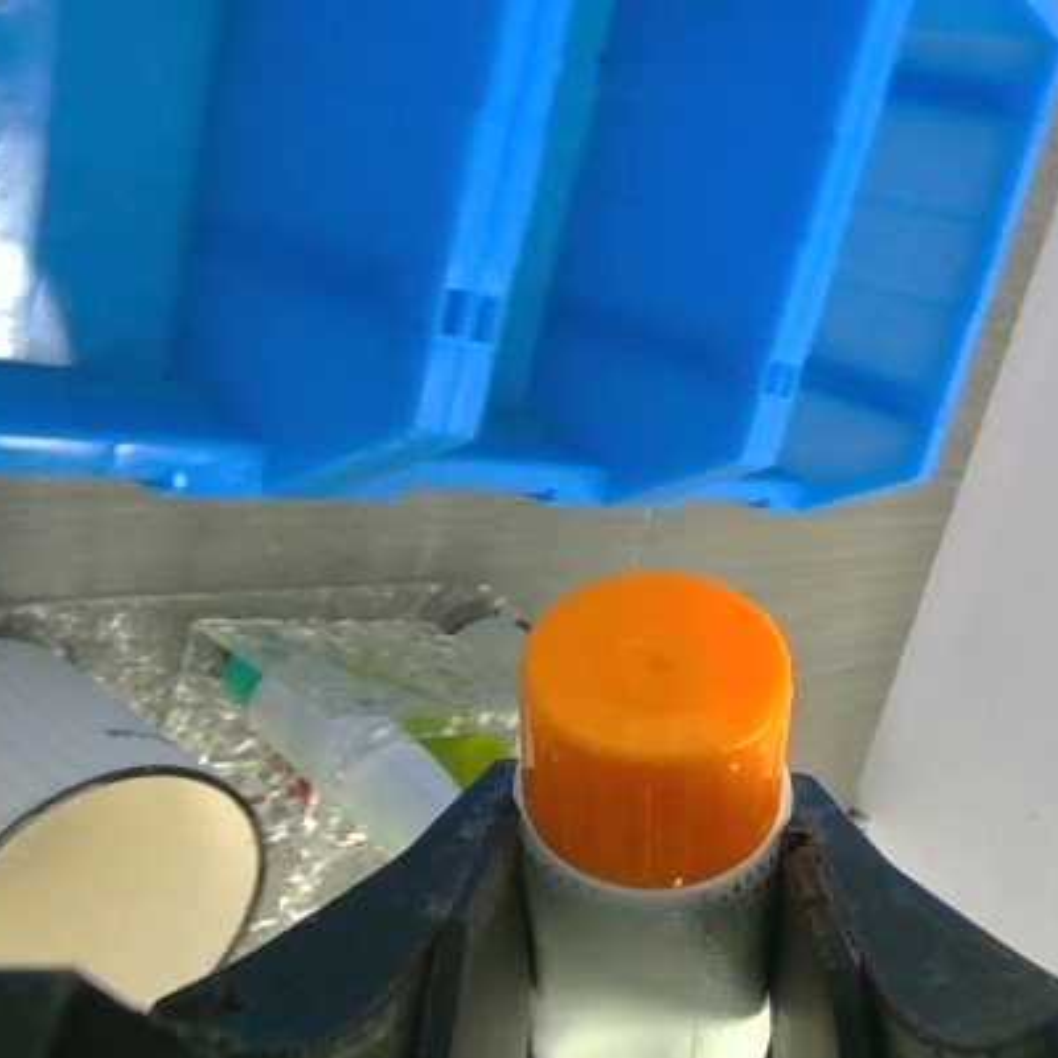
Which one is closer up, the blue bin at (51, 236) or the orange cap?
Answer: orange cap
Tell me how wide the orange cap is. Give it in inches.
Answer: 1.0
